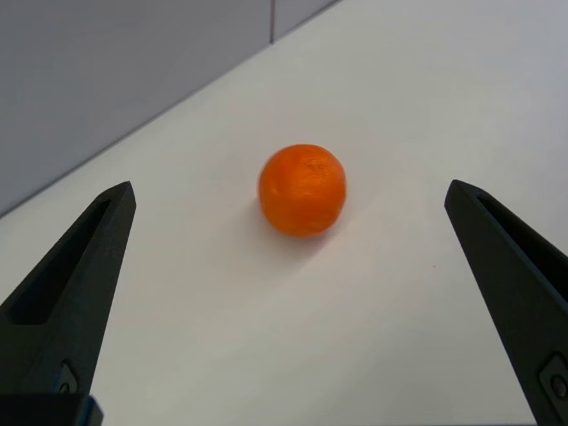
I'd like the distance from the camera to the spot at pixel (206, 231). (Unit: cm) 38.1
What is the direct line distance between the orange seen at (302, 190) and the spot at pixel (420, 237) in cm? 13.8
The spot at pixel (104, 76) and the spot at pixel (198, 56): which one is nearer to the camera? spot at pixel (104, 76)
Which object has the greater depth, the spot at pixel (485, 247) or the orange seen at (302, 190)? orange seen at (302, 190)
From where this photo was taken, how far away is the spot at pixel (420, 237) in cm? 38.9
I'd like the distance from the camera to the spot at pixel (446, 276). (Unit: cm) 37.3
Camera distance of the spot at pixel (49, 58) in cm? 30.8
